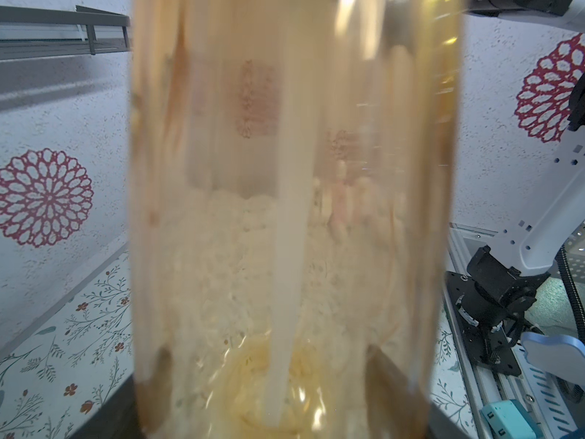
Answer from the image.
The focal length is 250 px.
Of the point at (537,327) and the point at (82,23), which lies nearer to the camera?
point at (82,23)

How far is the point at (537,327) located from the point at (471,337)? Give it in centimeters. Number only.
9.5

Does the point at (466,366) fall at a range of less than 30 cm from the camera? Reply YES or NO.
NO

Depth reading at the point at (452,251)? Give it in centimeters. Number only.
66.3

The point at (545,43) or the point at (471,337): which one is nearer the camera?
point at (471,337)

From the camera, how far is the point at (76,55)? Give it in centimeters. Number only.
39.5

What distance is there between the point at (82,23) and the point at (466,366)? Give it in centimeters. Number only.
80.4

